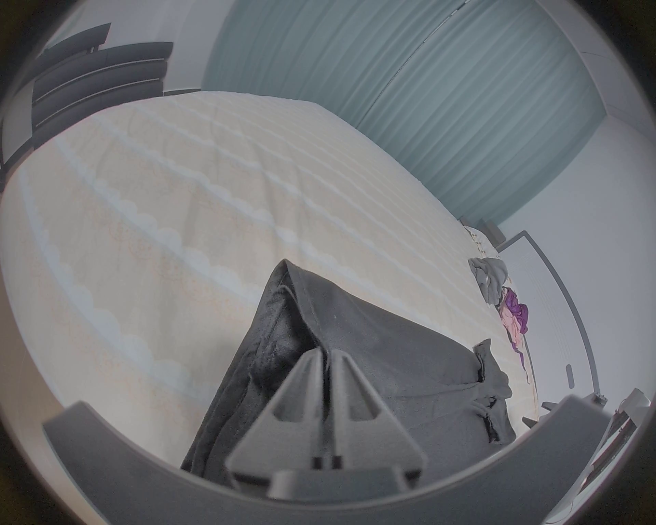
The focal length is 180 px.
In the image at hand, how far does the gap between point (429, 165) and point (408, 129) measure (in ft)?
1.186

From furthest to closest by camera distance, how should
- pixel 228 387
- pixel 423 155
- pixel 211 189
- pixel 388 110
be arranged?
pixel 423 155, pixel 388 110, pixel 211 189, pixel 228 387

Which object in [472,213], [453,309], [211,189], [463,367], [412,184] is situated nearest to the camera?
[211,189]

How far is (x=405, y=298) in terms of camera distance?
0.235 m

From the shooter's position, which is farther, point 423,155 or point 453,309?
point 423,155

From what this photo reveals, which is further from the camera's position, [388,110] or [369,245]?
[388,110]

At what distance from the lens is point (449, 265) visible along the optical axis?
1.424 ft

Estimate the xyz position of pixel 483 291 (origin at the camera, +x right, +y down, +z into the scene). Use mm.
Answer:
(565, 104, 509)

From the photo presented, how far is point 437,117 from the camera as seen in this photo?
3.245 ft

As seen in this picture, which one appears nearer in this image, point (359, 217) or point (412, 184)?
point (359, 217)

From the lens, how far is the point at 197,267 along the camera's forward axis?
0.380ft

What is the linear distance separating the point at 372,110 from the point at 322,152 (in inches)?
48.53

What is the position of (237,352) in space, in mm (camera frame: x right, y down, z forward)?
(-60, 60, 104)

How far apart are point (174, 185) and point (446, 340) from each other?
0.388m

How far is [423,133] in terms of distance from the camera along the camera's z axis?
1.111 metres

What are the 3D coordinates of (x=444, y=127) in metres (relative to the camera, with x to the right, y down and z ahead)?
(0.923, -1.068, 1.020)

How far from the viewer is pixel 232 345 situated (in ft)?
0.343

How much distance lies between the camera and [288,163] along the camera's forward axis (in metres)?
0.264

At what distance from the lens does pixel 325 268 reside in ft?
0.608

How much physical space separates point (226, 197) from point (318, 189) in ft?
0.476

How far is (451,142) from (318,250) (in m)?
1.657

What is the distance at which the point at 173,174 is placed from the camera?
0.455 feet

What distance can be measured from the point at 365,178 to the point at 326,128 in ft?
1.162
